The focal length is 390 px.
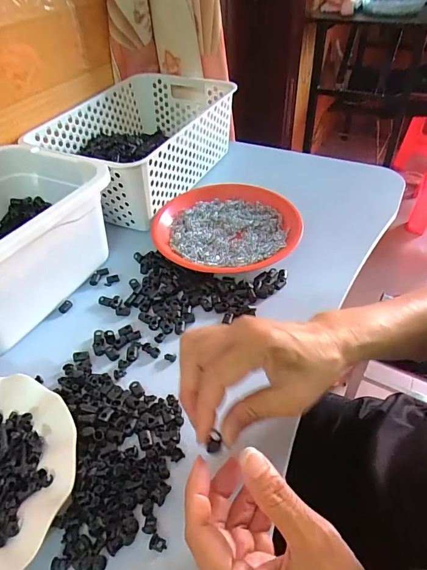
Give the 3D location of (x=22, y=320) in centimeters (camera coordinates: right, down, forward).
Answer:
(-20.0, 3.7, 41.1)

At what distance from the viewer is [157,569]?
0.855ft

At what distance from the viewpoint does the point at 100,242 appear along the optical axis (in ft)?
1.60

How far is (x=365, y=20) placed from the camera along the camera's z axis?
1307mm

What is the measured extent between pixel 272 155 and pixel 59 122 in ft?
1.18

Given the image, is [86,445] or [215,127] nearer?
[86,445]

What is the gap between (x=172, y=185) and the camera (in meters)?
0.56

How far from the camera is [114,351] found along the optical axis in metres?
0.40

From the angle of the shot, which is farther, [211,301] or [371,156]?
[371,156]

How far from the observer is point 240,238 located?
52.4 cm

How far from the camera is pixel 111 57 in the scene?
651 mm

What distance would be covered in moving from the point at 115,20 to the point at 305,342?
600 mm

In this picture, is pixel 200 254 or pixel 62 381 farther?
pixel 200 254

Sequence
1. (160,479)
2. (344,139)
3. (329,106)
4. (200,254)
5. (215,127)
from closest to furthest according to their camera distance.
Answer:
(160,479), (200,254), (215,127), (329,106), (344,139)

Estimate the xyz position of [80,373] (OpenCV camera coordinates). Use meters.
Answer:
(-0.127, 0.085, 0.374)

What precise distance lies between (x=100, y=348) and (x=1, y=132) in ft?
1.11

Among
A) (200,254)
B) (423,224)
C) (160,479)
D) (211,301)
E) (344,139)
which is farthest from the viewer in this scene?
(344,139)

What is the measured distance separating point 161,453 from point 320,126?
75.36 inches

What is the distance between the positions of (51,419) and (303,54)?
4.845 ft

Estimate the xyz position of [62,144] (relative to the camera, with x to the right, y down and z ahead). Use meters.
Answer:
(-0.227, -0.210, 0.590)

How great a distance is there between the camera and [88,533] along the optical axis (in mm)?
278

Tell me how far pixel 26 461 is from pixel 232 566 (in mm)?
180

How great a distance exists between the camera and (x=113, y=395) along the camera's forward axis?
14.27 inches
